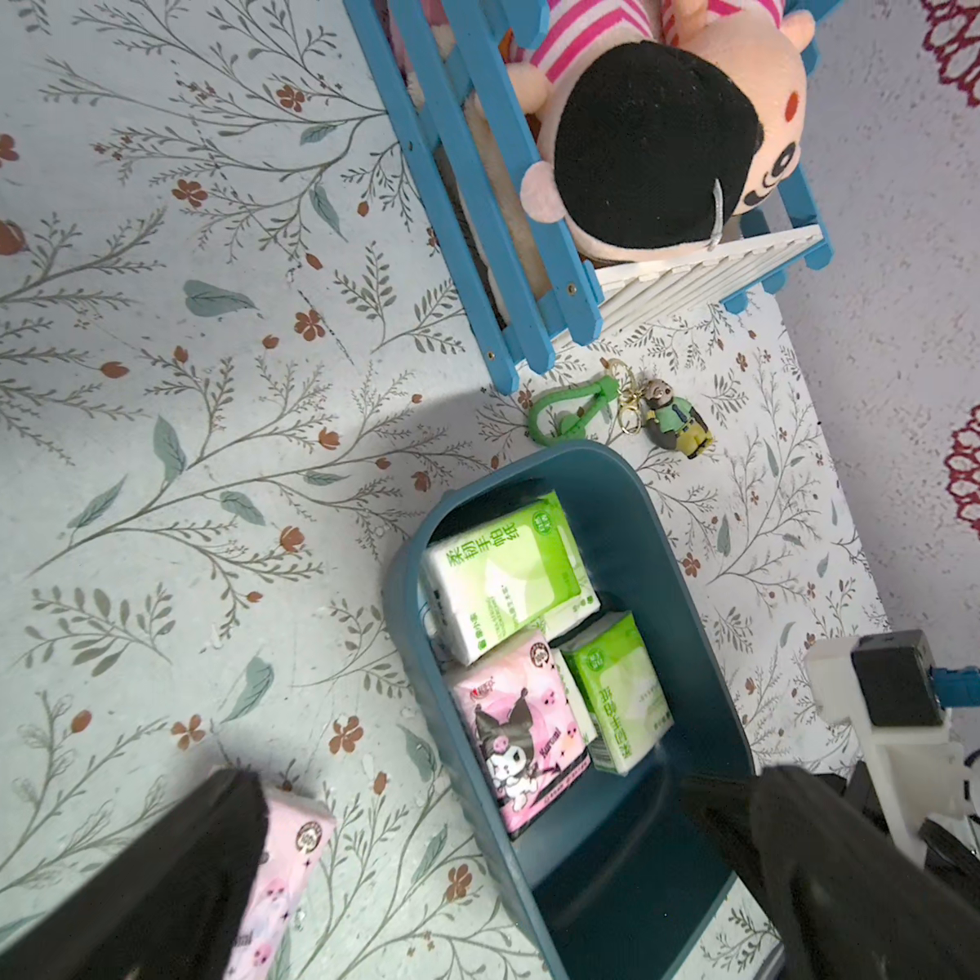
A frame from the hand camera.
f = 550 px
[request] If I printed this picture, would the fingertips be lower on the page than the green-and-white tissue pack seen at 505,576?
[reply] yes
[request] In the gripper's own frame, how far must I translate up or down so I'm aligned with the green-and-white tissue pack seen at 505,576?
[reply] 2.8in down
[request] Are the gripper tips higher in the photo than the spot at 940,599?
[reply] no
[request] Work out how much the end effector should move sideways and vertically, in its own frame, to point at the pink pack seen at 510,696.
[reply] 0.3in to the left; 4.5in down
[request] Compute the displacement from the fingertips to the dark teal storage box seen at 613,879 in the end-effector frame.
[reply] 2.1in to the right; 9.8in down; 4.9in forward
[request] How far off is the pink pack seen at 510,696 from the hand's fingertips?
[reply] ~6.7in
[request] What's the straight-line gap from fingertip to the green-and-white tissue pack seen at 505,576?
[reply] ~6.9in
